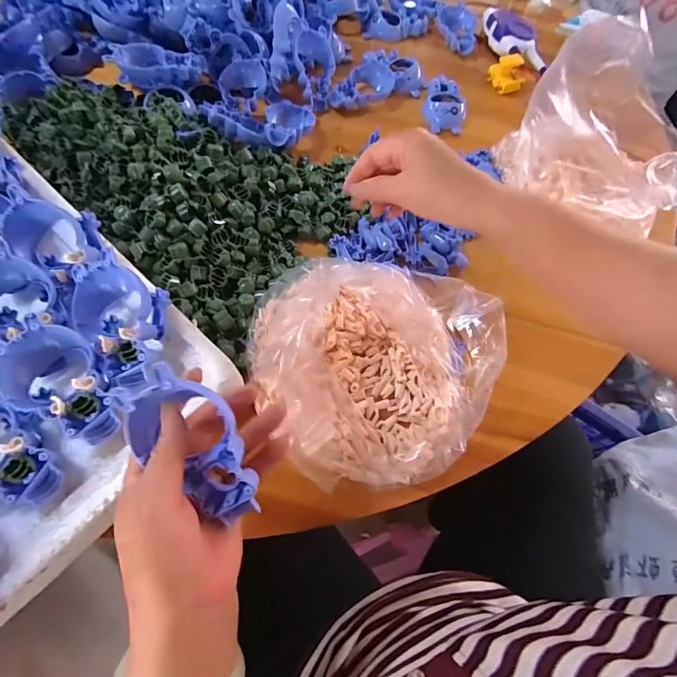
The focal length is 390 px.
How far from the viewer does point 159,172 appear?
1.272 ft

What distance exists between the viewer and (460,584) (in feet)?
1.269

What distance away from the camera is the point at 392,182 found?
31.0cm

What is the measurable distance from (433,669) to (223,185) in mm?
448

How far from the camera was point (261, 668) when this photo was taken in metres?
0.373

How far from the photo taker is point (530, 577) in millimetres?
515

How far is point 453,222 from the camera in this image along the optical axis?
0.991 feet

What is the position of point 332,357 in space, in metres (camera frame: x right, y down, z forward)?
(-0.005, 0.018, 0.358)

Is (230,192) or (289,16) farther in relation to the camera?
(289,16)

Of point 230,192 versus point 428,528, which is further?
point 428,528

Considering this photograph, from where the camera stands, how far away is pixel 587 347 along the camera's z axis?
0.394 metres

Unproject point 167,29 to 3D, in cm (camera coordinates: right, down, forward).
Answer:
(-23.8, -42.9, 54.5)

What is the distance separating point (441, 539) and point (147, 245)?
20.53 inches

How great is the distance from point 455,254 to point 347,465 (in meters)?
0.248

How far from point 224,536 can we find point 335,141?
469 mm

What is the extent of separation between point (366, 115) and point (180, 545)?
53.1 centimetres

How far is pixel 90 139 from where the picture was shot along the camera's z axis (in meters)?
0.423

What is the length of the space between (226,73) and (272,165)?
0.175m

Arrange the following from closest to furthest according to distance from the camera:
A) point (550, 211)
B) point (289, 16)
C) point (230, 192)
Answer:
point (550, 211)
point (230, 192)
point (289, 16)

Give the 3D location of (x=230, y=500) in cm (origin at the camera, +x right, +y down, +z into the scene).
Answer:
(-6.3, 9.5, 23.1)

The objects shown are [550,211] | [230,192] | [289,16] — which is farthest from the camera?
[289,16]

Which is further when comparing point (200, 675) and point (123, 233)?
point (123, 233)

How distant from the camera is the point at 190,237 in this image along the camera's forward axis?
37.8 centimetres
